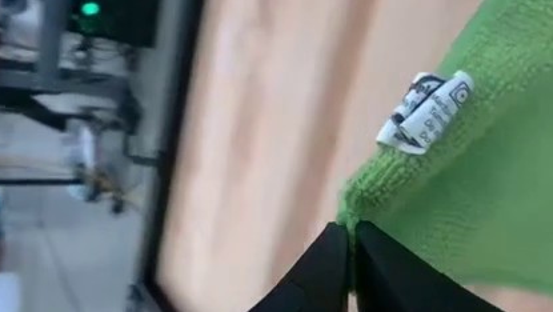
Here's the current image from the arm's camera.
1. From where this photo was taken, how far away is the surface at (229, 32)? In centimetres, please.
40.6
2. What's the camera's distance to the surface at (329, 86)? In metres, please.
0.295
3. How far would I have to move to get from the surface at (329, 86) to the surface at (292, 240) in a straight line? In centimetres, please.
11.5
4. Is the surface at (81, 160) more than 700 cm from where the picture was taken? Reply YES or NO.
NO
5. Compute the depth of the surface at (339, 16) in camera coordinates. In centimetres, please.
29.2
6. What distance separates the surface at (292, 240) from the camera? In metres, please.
0.318
